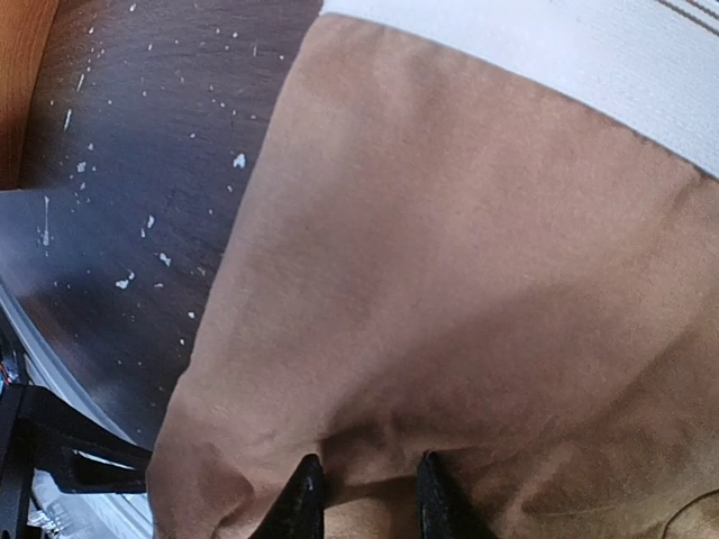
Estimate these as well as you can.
(1) Going by the photo, to move the white striped waistband at (637,61) to where the tan cloth at (470,270) is, would you go right or left?
Solution: left
(2) gripper needs to close in on the white striped waistband at (637,61) — up or down in the frame?
Solution: up
(3) To bring the tan cloth at (470,270) over to the white striped waistband at (637,61), does the robot need to move it down or up in the image?
Solution: up
